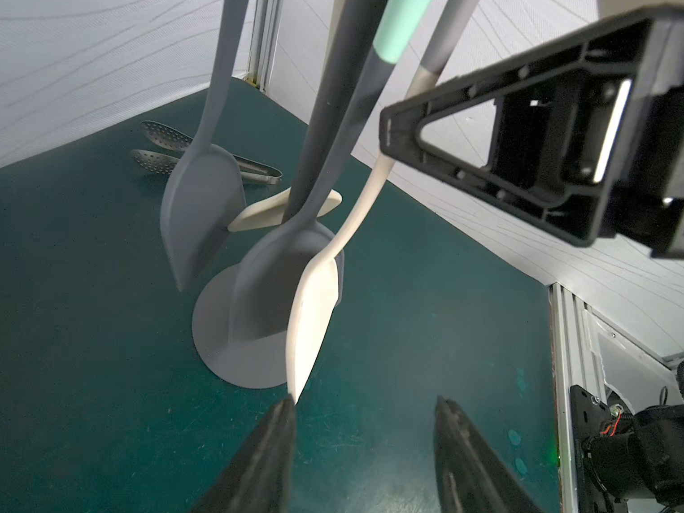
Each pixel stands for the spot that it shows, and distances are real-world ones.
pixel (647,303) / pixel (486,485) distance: 0.714 m
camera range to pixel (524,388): 0.418 m
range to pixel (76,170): 0.361 m
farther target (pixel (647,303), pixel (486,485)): Pixel (647,303)
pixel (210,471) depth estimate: 0.263 m
